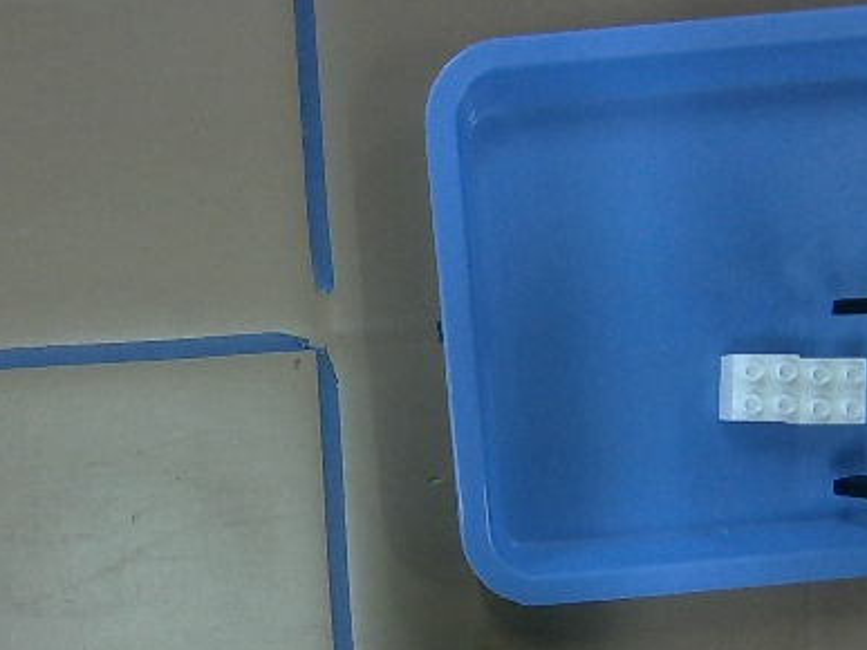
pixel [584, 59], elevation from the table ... 3.1 cm
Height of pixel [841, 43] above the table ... 2.6 cm
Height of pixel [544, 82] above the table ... 1.6 cm
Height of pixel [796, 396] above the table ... 2.0 cm
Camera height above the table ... 52.2 cm
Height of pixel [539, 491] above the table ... 0.0 cm
